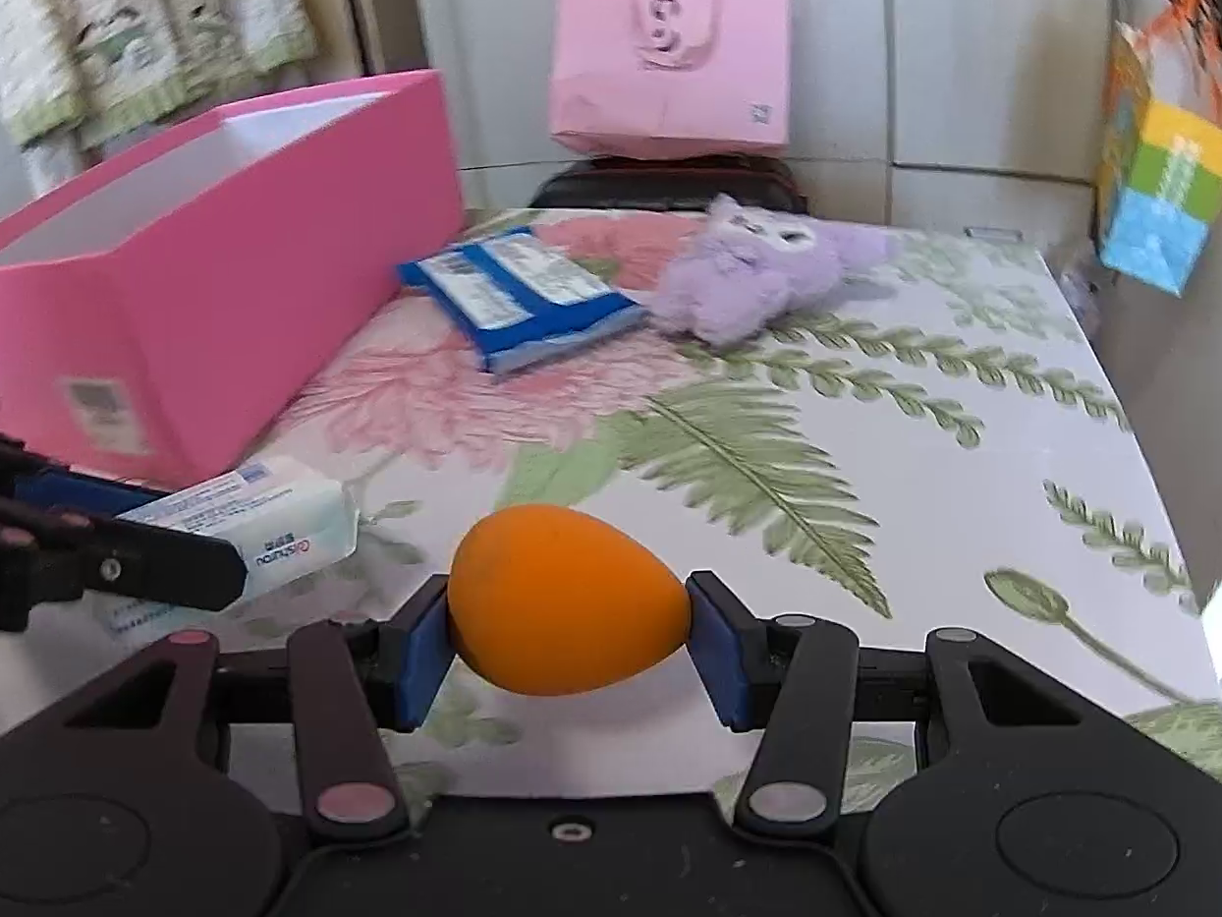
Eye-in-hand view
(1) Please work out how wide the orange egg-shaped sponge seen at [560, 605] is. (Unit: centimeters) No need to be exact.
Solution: 4 centimeters
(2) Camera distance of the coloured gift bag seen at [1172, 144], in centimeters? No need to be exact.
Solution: 47 centimeters
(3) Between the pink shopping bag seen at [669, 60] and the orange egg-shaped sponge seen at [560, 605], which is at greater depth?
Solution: The pink shopping bag
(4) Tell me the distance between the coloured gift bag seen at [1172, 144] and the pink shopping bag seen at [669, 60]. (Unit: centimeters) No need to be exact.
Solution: 61 centimeters
